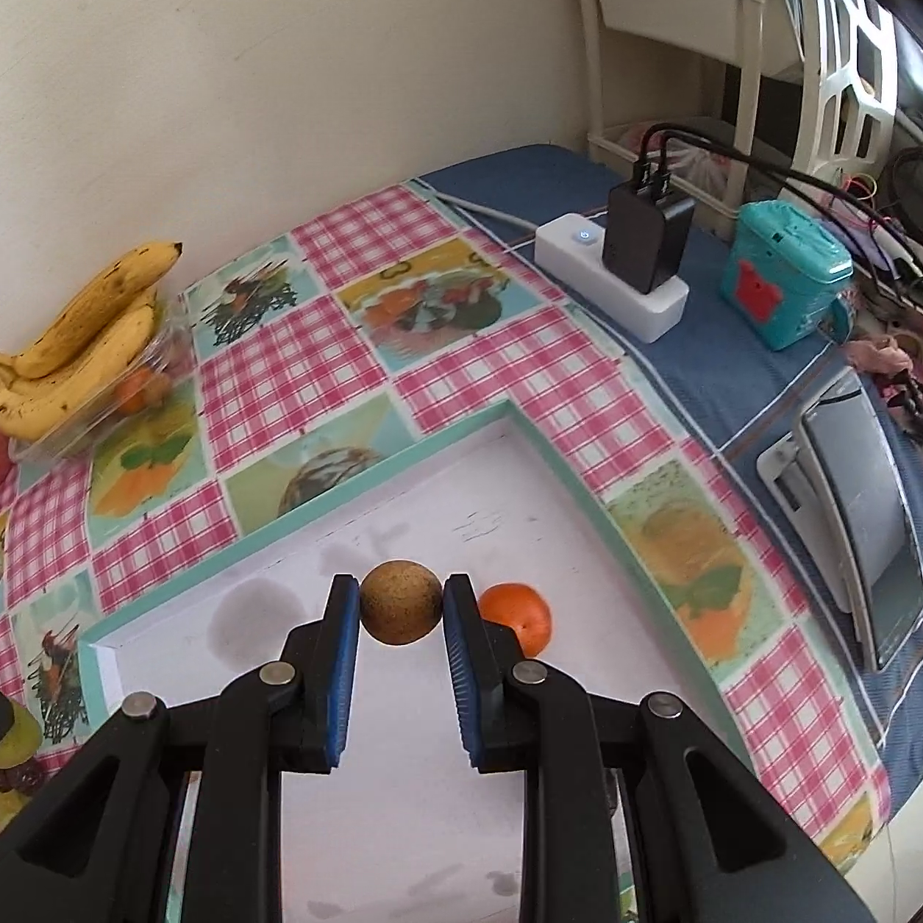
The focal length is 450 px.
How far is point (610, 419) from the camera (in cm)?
23.1
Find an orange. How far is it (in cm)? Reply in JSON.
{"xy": [514, 605], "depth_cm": 17.2}
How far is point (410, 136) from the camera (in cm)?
36.0
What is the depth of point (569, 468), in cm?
19.4
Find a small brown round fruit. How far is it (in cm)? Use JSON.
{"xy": [399, 592], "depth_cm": 12.0}
